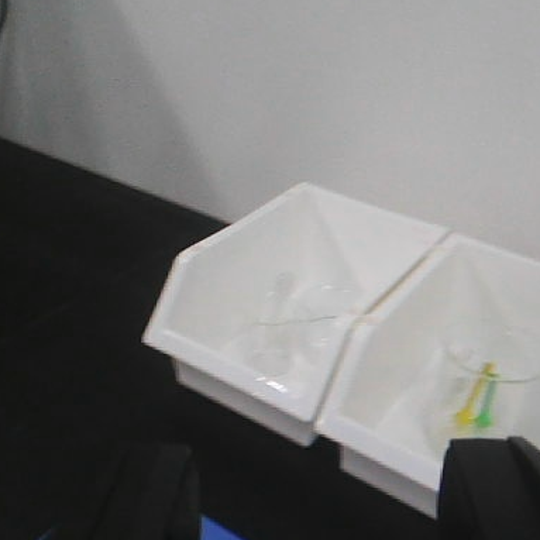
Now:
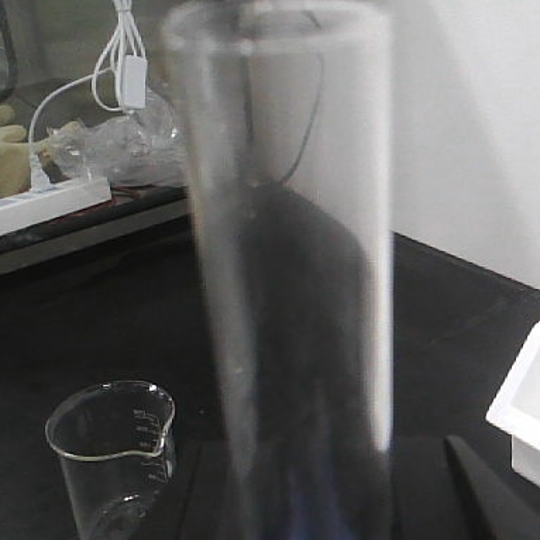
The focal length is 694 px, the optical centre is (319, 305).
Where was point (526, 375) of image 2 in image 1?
[174, 300]
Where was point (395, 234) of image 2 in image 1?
[82, 171]
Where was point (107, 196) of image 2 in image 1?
out of view
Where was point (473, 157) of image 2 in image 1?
[144, 93]
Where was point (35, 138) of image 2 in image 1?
out of view
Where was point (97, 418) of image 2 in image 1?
out of view
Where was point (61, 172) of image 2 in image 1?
out of view
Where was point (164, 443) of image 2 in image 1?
out of view
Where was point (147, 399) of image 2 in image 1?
out of view
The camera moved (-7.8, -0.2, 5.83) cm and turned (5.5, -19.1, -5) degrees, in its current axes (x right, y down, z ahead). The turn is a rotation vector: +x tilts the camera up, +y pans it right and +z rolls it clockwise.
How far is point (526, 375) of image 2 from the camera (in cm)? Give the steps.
In image 1: (174, 300)
Lens distortion: small
Without the rotation = (174, 300) rotated by (-5.5, 19.1, 5) degrees = (406, 365)
Shift in x = 406 - 526 = -120 px
Pixels from centre = 406 - 319 = 87 px
Depth = (focal length · move right - pixels from centre · move ahead) / shift = (694 · (-7.8) - 87 · 5.83) / (-120) = (-5413.2 - 507.21) / (-120) = -5920.41 / (-120) = 49.3 cm
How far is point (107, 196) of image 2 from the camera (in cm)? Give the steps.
In image 1: out of view, so can't triangulate
Depth ≈ 86.4 cm
